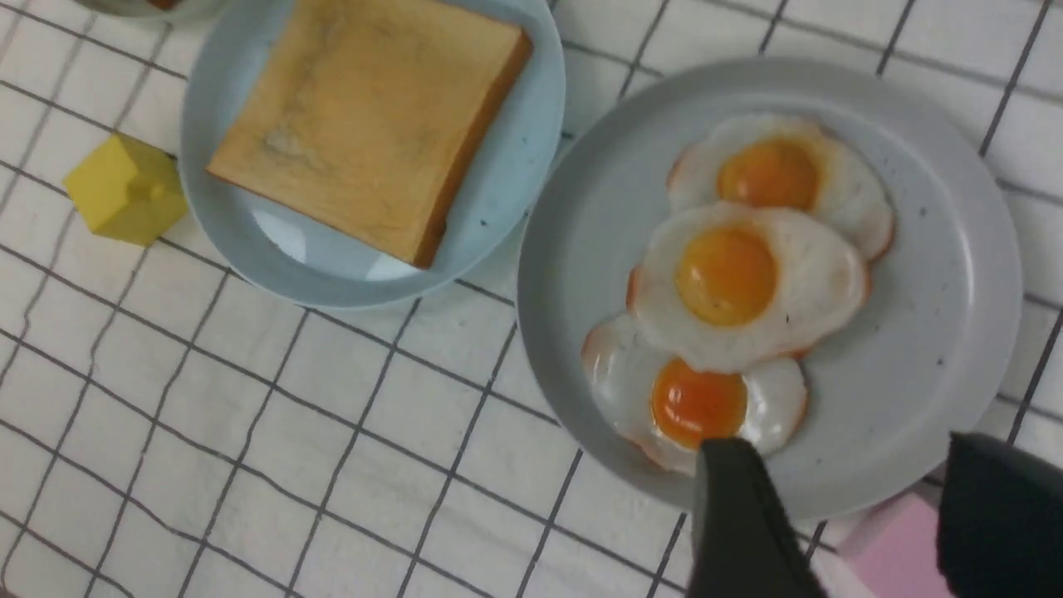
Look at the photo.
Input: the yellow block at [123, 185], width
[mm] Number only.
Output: 50
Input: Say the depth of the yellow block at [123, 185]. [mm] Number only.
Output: 346
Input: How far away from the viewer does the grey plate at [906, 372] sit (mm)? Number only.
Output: 284
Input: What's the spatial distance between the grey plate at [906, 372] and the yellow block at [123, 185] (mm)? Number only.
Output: 344
